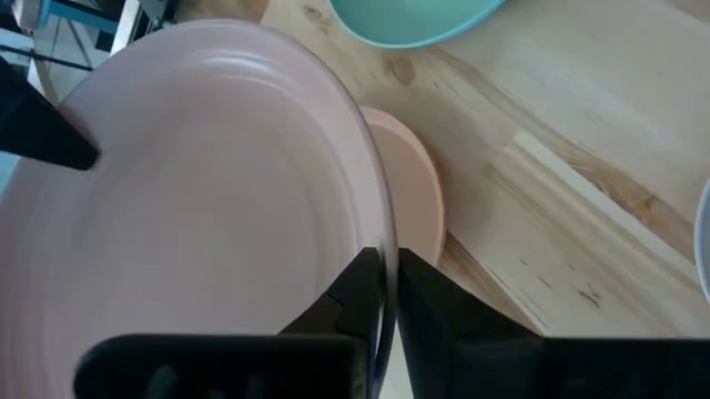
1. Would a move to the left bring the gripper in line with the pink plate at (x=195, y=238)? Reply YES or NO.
YES
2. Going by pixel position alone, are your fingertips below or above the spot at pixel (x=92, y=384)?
The fingertips appear above the spot at pixel (x=92, y=384) in the photo.
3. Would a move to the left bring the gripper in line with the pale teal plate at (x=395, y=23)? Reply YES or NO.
NO
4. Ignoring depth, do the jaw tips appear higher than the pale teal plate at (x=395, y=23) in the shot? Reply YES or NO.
NO.
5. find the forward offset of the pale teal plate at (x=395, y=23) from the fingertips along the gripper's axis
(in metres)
About 0.226 metres along the axis.
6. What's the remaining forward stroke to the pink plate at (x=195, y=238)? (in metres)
Something like 0.045 metres.
